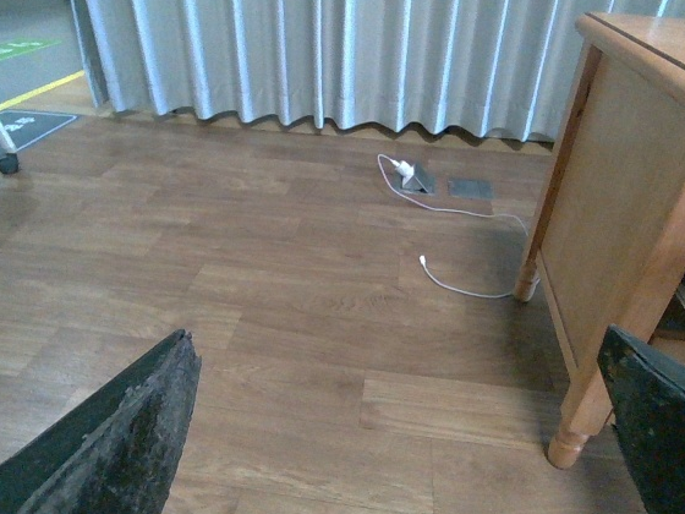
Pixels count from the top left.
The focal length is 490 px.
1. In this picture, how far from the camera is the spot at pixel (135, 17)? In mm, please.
1528 mm
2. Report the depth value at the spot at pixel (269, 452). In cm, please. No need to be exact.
69 cm
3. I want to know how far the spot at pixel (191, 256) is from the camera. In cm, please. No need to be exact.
108 cm
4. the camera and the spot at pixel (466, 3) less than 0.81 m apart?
no
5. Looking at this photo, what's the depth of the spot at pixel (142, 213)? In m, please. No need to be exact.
1.22 m
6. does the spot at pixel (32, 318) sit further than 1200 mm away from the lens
no
